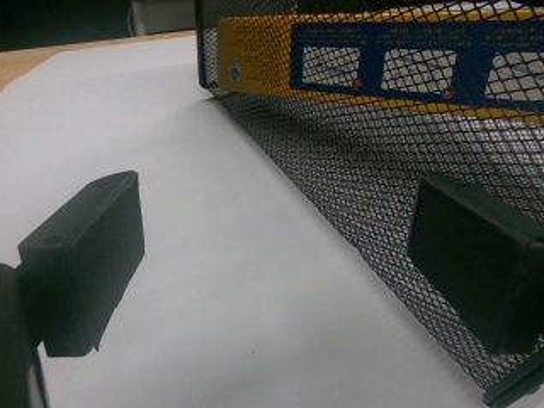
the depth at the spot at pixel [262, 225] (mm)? Approximately 228 millimeters.
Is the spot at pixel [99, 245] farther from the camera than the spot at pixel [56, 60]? Nope.
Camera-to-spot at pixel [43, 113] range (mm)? Approximately 316 millimeters.
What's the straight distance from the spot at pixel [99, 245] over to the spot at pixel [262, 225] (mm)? Approximately 152 millimeters.
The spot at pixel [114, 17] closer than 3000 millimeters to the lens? Yep.
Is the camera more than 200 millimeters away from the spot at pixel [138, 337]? Nope.
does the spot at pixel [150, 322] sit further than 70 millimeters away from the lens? Yep.
